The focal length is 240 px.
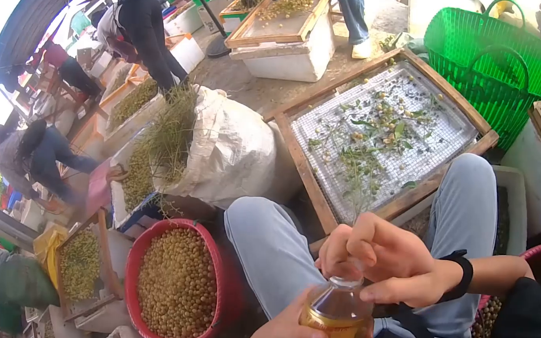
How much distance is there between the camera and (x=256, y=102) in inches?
59.09

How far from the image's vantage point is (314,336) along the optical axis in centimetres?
16.7

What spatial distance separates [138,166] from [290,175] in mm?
819

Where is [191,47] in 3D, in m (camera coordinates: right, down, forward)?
(-0.743, -1.109, 1.962)

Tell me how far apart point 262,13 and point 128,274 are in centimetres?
157.7

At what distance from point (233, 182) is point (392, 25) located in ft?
5.623

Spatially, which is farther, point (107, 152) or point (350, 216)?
point (107, 152)

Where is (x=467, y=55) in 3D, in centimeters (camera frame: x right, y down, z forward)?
(107.4, -58.2, 88.0)

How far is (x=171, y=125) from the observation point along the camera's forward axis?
1.862ft

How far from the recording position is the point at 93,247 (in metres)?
0.934

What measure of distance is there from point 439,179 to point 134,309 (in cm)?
111.3

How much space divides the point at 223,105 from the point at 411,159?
52.7 cm

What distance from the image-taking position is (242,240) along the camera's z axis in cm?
43.3

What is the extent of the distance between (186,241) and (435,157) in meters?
0.830

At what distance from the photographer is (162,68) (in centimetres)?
134.1

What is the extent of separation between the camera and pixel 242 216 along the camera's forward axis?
0.451 metres

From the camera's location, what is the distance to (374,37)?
4.500 ft

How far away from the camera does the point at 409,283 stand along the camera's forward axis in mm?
138

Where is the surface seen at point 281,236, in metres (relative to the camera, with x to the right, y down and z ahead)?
(0.020, 0.123, 0.433)
